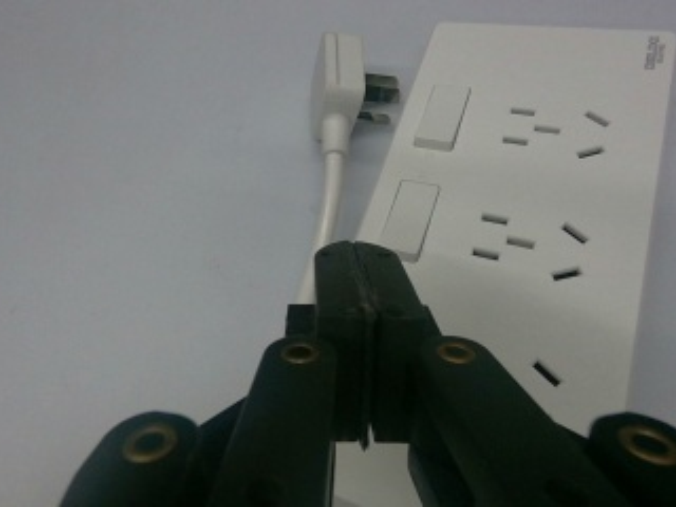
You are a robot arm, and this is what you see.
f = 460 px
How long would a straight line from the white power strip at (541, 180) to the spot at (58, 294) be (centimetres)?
20.9 cm.
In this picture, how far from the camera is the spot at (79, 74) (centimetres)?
27.5 cm.
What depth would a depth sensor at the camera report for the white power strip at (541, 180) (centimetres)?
15.2 cm.
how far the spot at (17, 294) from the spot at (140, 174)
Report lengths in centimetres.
8.3 cm.
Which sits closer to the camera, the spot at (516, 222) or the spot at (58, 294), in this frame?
The spot at (516, 222).
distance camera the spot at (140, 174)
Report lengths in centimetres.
22.8 cm.
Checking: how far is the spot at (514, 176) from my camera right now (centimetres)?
15.4 cm.
